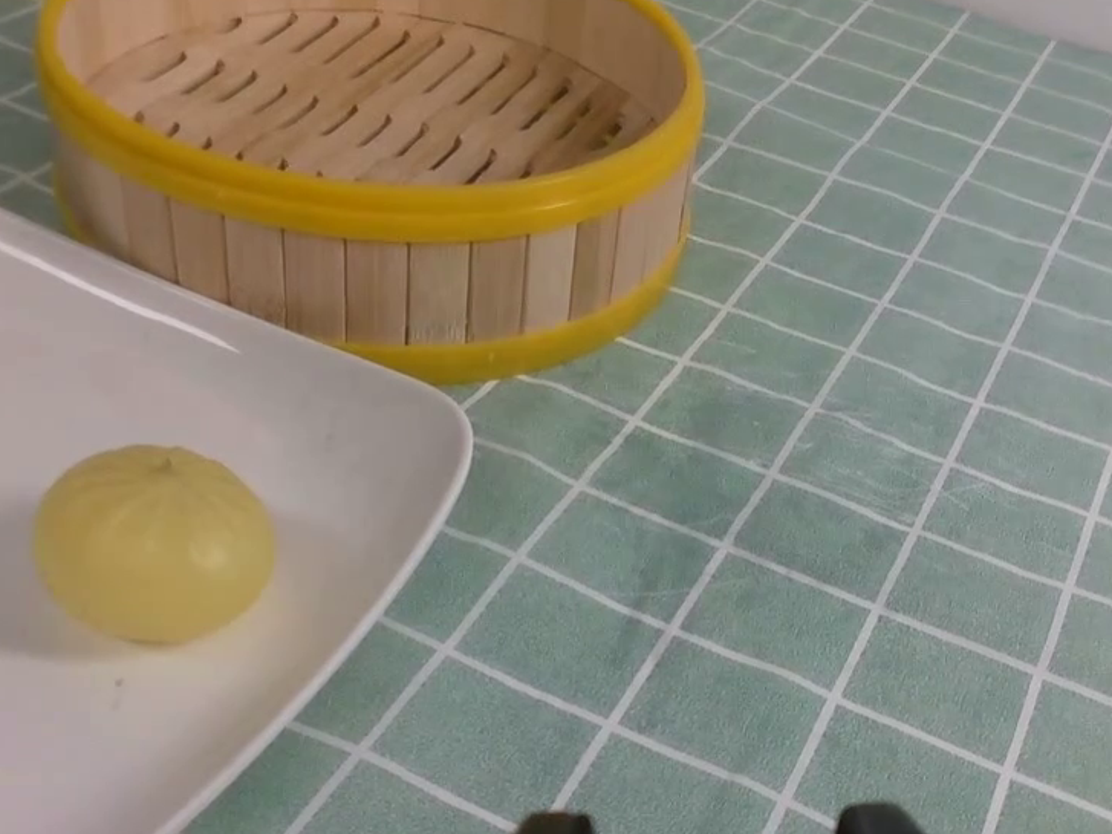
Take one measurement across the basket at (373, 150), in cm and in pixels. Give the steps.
Actual size ~ 20.5 cm
Edge pixels: (54, 179), (689, 179)
Size in pixels = 689 - 54 = 635 px
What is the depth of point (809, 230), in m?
0.554
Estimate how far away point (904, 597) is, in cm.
40.4
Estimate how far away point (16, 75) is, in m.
0.562
